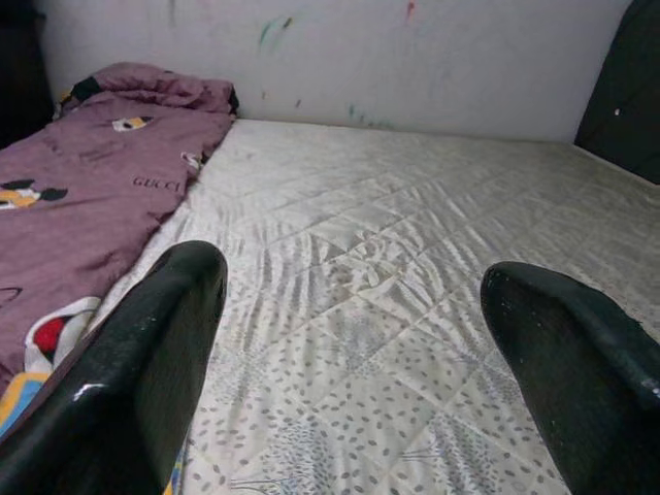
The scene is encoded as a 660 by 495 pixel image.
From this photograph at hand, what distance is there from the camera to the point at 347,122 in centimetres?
143.5

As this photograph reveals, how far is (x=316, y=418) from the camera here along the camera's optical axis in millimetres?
410

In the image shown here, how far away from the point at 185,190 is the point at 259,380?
52.5 centimetres

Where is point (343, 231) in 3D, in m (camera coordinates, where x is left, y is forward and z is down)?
(-0.019, 0.756, -0.029)

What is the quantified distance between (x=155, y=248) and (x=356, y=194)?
1.416 feet

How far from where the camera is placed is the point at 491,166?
120.1 cm

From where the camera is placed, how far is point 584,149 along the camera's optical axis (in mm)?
1449

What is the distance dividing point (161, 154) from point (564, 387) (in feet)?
3.22

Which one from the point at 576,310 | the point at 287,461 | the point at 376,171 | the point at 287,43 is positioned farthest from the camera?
the point at 287,43

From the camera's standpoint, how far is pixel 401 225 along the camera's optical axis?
0.80 m

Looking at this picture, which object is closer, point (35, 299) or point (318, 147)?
point (35, 299)

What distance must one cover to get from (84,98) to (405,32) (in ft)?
3.26

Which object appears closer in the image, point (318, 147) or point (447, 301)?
point (447, 301)

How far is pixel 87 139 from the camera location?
37.67 inches

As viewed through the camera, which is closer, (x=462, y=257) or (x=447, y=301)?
(x=447, y=301)

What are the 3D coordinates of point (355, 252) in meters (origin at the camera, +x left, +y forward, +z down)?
(-0.037, 0.698, 0.007)

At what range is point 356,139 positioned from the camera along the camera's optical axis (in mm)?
1294

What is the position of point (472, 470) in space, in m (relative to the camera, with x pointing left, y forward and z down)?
(-0.125, 0.374, 0.199)

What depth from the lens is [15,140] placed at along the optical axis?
1140 millimetres

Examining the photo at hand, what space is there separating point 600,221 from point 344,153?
642 millimetres

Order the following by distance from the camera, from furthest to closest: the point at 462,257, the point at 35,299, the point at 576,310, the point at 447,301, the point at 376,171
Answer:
1. the point at 376,171
2. the point at 462,257
3. the point at 447,301
4. the point at 35,299
5. the point at 576,310

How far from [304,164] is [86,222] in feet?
1.73

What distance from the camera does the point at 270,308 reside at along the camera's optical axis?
1.806 feet
